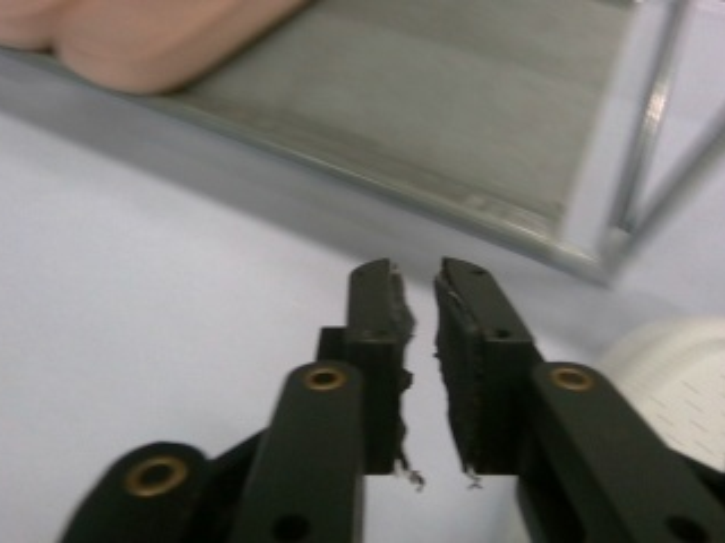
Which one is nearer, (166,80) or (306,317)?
(306,317)

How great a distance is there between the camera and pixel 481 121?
0.295m

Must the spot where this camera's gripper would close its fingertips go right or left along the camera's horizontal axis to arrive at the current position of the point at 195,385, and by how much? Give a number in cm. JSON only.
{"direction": "left", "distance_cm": 8.7}

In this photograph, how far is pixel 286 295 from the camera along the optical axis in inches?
9.72

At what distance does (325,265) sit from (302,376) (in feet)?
0.602

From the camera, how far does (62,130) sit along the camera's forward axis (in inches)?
12.03

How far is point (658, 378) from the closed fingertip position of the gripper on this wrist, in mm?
107

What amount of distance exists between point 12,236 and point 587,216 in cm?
31.1

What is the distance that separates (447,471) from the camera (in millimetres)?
205

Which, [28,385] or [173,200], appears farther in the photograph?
[173,200]

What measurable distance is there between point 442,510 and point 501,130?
0.686 ft

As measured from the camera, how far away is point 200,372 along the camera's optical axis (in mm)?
230

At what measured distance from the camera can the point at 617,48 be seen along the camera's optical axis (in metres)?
0.322

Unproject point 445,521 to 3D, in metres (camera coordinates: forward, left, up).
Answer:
(0.197, -0.033, -0.101)

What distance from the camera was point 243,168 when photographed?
286 millimetres

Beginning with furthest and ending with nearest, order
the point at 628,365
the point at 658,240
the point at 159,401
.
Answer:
1. the point at 658,240
2. the point at 159,401
3. the point at 628,365

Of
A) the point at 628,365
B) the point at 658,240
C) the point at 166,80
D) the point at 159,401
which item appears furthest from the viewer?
the point at 166,80

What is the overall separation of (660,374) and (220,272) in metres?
0.199

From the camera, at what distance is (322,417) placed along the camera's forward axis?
63 millimetres

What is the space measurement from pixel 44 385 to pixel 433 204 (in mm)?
208

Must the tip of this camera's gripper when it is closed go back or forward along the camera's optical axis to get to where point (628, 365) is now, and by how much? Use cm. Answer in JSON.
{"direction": "forward", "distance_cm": 6.0}

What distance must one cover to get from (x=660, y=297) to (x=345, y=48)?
24.5 cm

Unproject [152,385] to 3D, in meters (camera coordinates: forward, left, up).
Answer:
(0.228, 0.096, -0.053)

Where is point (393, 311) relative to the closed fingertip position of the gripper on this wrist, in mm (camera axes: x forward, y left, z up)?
(-24, 6, -1)

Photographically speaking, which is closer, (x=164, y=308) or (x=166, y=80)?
(x=164, y=308)

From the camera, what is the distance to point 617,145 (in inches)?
11.11

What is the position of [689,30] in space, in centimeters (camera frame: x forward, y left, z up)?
(32.9, -22.4, 16.5)
